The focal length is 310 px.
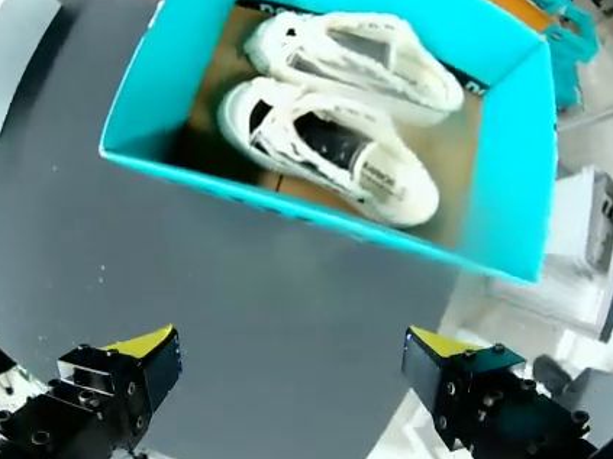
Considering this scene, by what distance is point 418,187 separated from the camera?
32.7cm

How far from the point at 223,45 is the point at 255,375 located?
1.436 ft

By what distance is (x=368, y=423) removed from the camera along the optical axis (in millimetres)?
375

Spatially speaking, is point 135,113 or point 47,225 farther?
point 47,225

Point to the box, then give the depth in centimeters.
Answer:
(510, 144), 30.4 centimeters

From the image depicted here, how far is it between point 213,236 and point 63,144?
28.3 cm

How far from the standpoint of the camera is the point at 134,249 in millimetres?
346

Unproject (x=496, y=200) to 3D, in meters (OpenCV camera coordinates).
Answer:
(0.232, -0.035, 0.321)

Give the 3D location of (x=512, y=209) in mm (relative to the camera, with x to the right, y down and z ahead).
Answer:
(233, -22, 290)

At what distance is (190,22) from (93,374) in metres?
0.327

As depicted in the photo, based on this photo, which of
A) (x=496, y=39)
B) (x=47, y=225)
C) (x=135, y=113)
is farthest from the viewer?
(x=47, y=225)

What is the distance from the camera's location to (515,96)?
0.972ft

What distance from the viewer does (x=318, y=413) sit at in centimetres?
36.9

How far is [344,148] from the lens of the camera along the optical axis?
0.925 feet

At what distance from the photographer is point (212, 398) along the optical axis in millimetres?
356

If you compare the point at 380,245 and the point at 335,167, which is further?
the point at 380,245

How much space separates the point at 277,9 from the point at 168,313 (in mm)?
428

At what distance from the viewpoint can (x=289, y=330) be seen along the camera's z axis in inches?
14.33
